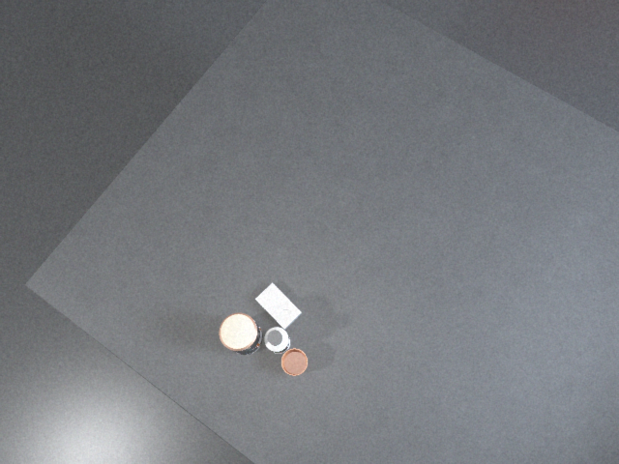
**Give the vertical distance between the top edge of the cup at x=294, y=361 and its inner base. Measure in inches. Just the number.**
1.3

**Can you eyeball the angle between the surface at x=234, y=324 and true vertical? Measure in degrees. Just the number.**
90

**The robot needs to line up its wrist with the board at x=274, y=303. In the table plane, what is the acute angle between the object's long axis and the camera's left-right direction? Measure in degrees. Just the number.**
46

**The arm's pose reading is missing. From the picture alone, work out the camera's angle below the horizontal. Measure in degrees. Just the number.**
73

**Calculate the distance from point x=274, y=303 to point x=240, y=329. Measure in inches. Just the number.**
5.0

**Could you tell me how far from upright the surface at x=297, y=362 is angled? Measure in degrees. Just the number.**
90

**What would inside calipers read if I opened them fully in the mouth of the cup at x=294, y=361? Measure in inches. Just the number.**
2.0

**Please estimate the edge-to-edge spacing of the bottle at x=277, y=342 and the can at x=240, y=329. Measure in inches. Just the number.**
0.4

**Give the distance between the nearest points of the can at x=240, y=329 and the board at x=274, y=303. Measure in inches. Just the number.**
1.3

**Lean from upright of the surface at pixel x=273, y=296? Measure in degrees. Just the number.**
90

